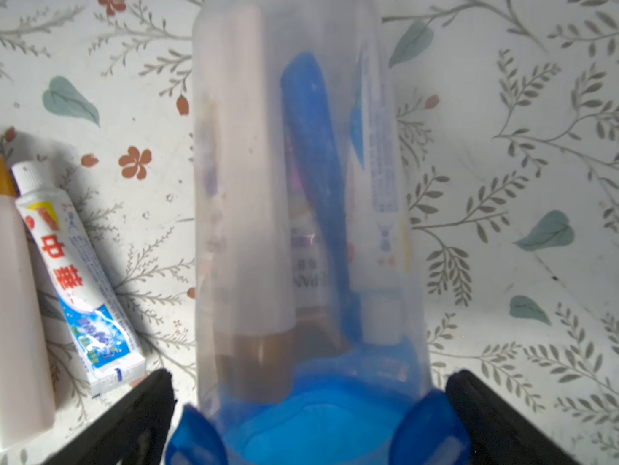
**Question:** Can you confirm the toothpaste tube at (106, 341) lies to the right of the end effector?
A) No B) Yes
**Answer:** A

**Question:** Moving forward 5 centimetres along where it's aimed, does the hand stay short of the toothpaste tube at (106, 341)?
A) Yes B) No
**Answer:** B

